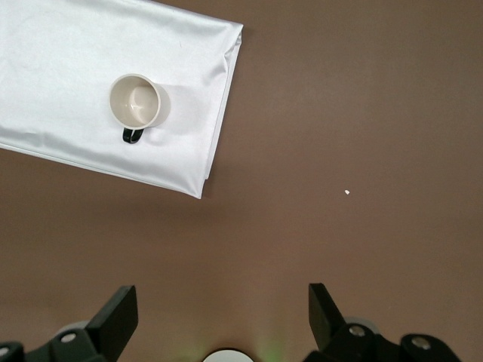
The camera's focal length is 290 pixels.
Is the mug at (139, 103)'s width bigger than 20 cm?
no

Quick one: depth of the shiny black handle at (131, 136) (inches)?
21.7 in, roughly.

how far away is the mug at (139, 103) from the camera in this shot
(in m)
0.591 m or so.

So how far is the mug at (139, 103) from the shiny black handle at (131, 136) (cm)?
roughly 8.3 cm

